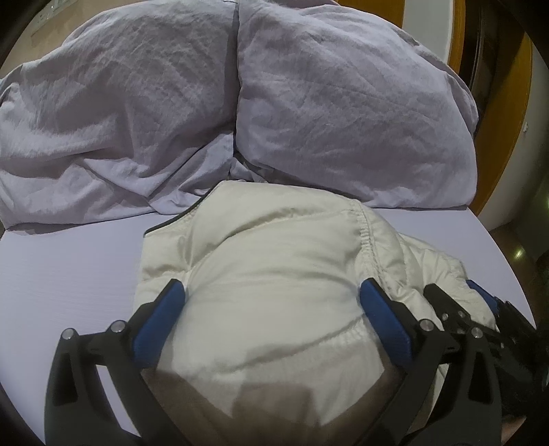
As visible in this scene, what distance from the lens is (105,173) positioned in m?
0.22

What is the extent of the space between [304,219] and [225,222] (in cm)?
4.9

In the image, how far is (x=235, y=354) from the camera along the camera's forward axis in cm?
7.9

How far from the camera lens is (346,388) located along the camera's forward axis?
0.07 metres

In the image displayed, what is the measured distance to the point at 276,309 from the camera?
0.305 feet

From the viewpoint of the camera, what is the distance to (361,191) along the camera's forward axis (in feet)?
0.99

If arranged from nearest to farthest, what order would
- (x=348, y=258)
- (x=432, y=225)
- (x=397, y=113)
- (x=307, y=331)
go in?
(x=307, y=331), (x=348, y=258), (x=397, y=113), (x=432, y=225)

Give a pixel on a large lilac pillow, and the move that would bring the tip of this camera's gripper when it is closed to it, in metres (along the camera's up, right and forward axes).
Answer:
[342, 103], offset (0.184, 0.086, 0.091)

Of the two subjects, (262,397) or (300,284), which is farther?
(300,284)

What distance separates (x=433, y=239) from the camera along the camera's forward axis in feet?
0.90

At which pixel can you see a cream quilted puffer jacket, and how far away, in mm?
[274, 274], 105 mm

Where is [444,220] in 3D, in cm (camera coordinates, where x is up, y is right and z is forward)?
(0.8, 33.9, 31.8)

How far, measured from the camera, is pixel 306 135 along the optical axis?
25.1 centimetres

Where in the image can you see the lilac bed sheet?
[68,274]

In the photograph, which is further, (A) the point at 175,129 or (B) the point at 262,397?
(A) the point at 175,129

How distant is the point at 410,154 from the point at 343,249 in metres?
0.25

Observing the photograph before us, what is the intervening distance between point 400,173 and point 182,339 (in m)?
0.34

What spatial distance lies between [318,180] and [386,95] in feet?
0.52

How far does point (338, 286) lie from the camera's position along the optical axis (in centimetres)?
10.7

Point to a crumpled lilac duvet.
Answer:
(103, 120)

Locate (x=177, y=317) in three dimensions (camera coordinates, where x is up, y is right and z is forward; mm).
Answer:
(-49, -50, 95)
